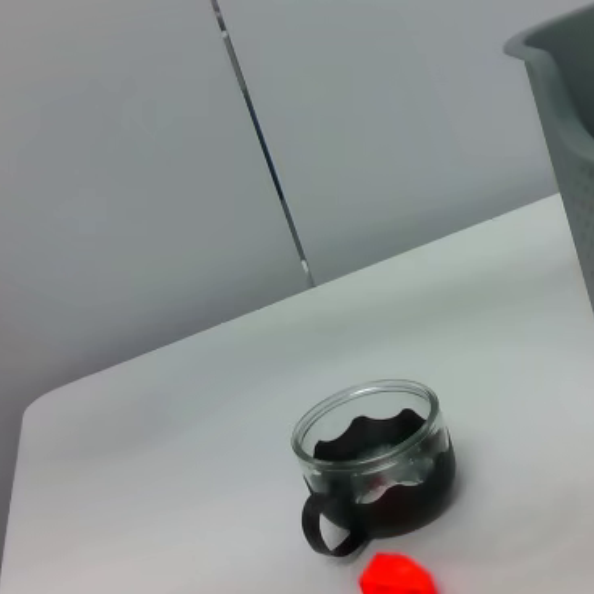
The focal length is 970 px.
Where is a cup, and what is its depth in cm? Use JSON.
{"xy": [373, 447], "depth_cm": 49.9}
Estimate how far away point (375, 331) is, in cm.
69.9
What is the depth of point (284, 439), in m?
0.599
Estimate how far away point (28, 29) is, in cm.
75.0
